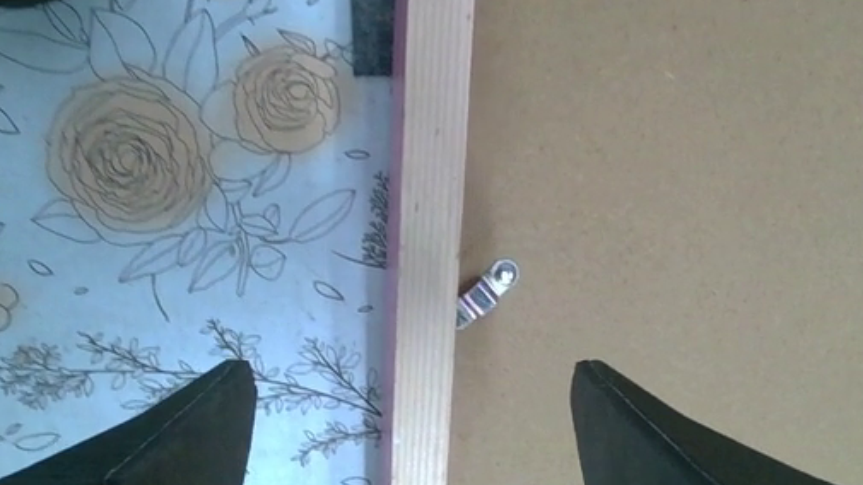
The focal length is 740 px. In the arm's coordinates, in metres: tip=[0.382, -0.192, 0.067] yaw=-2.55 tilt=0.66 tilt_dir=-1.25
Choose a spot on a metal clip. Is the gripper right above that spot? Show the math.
Metal clip: at (487, 292)
Where the gripper would land: (382, 304)
Error right in the image ≈ 0.029 m
Error up in the image ≈ 0.001 m
Image right, in the arm's axes = (cos(yaw), sin(yaw)) = (cos(-2.55), sin(-2.55)) = (-0.830, -0.558)
Image up, in the arm's axes = (-sin(yaw), cos(yaw)) = (0.558, -0.830)
Move = error right × image right + error up × image up = 0.029 × (-0.830, -0.558) + 0.001 × (0.558, -0.830) = (-0.024, -0.017) m
Target = tip + move = (0.382, -0.192) + (-0.024, -0.017) = (0.358, -0.209) m
Distance to move = √((-0.024)² + (-0.017)²) = 0.029 m
Lined up (within 0.02 m)? 0.029 ≥ 0.02, so no
